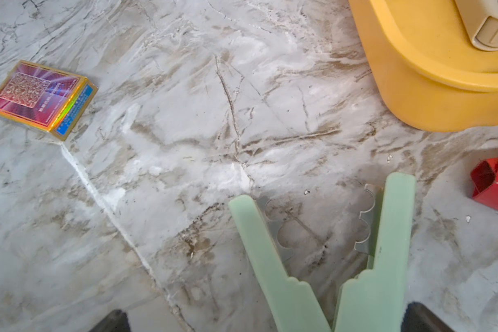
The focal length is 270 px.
How far is the mint-green plastic pruning pliers at 361,294 from the end of the gripper fingers? I need it in centimeters. 7.5 cm
